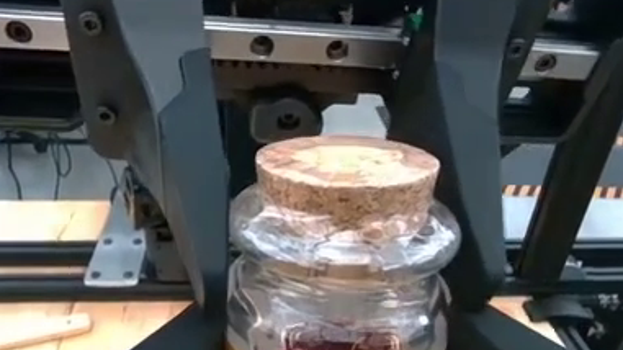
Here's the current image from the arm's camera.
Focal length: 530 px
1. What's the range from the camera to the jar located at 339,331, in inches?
3.1
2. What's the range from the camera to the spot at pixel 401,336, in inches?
3.1
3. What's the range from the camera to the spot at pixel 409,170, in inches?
3.3
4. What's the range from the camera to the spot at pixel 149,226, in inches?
18.9
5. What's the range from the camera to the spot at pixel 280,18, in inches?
5.7
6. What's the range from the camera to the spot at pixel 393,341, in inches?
3.1
